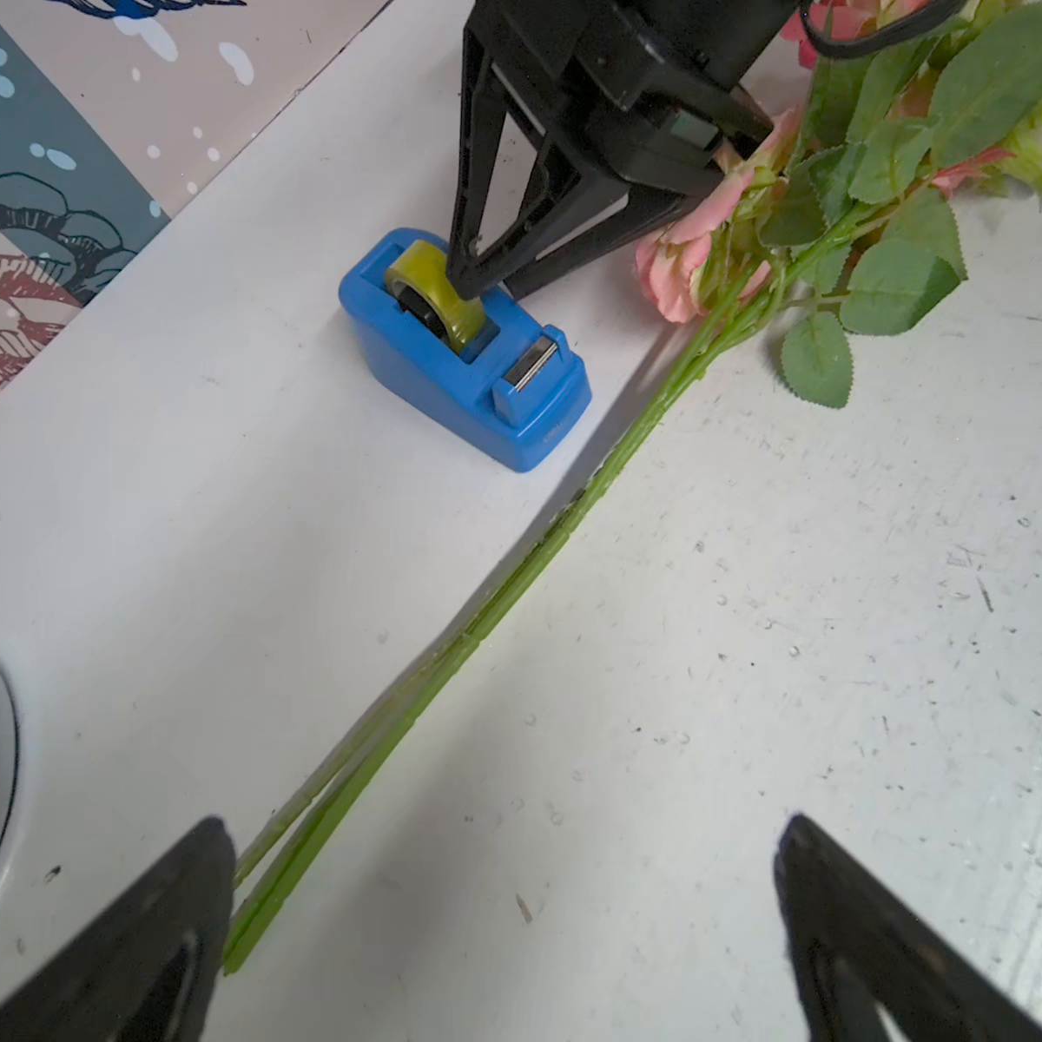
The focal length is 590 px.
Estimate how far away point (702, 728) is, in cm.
20.8
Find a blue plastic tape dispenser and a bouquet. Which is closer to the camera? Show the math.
Blue plastic tape dispenser: pixel (469, 359), depth ≈ 25.8 cm
Bouquet: pixel (1036, 89), depth ≈ 22.5 cm
Comparison: 22.5 < 25.8
Answer: bouquet
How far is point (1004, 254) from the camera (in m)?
0.260
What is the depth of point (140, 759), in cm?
24.9
